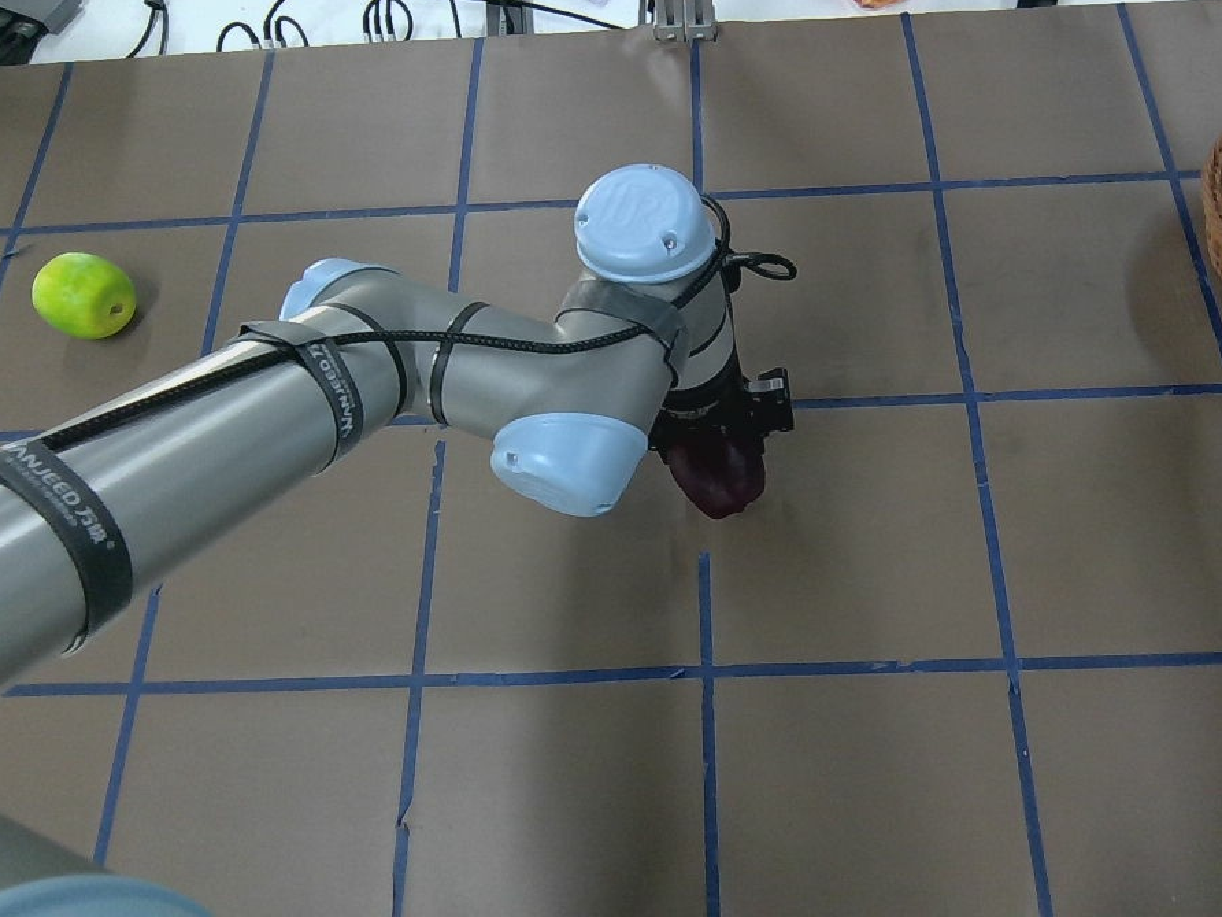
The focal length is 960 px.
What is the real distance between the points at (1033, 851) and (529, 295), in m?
0.648
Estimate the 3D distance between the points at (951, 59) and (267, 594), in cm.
87.3
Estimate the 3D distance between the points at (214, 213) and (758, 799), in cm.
79.7
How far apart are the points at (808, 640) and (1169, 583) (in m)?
0.304
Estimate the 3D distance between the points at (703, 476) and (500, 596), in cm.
21.3
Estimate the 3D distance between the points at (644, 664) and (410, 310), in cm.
38.9
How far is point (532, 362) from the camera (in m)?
0.517
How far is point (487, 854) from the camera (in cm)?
74.1
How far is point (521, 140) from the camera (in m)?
1.031
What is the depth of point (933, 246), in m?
0.943
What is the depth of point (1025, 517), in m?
0.827
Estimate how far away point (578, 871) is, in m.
0.729
